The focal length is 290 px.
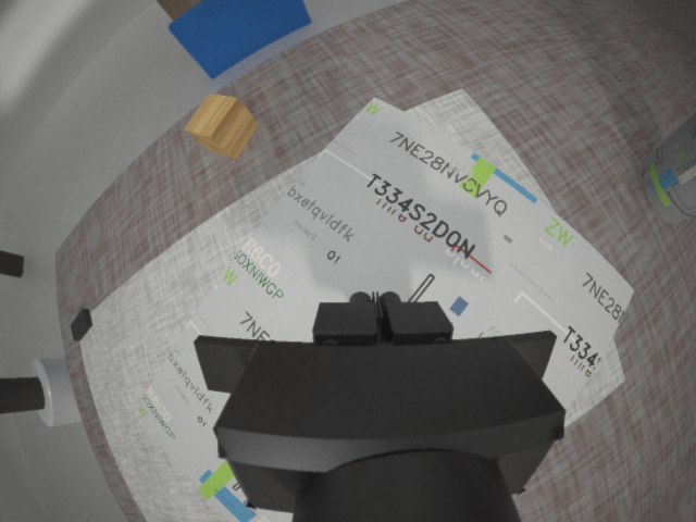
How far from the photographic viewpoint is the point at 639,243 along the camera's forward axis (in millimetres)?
117

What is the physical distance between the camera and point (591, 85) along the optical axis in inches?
5.54

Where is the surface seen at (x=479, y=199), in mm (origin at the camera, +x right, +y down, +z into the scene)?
(72, -34, 146)

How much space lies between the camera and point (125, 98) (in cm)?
142.2

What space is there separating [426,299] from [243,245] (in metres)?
0.113

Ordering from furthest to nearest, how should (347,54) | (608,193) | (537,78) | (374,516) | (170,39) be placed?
1. (170,39)
2. (347,54)
3. (537,78)
4. (608,193)
5. (374,516)

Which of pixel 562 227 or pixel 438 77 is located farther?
pixel 438 77

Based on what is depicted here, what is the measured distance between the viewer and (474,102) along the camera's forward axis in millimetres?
157

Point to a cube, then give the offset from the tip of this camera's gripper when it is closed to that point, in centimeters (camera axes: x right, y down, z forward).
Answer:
(222, 125), offset (-9.3, -11.0, 2.1)

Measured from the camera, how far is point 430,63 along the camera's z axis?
170mm

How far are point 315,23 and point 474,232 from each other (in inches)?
61.10

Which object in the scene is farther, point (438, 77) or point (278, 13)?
point (278, 13)

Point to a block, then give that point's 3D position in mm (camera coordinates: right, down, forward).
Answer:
[81,324], at (-255, 61, 188)

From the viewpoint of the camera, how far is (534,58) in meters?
0.155

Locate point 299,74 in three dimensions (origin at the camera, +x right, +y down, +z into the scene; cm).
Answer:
(-3.8, -14.6, 19.2)

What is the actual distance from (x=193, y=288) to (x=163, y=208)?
0.252 feet

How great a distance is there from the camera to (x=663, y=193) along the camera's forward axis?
0.326ft

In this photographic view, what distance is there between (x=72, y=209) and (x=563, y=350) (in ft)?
7.801

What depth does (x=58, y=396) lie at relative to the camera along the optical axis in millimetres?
191
